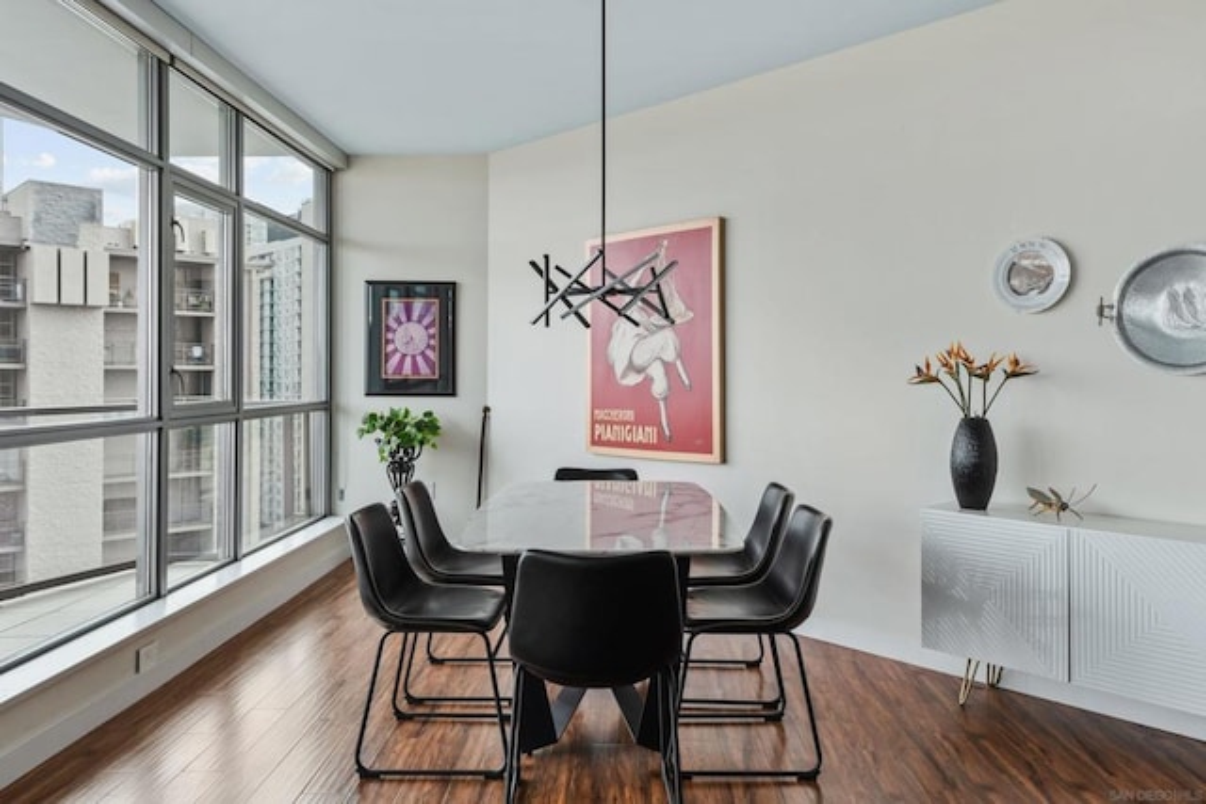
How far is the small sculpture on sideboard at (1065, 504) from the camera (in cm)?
295.3
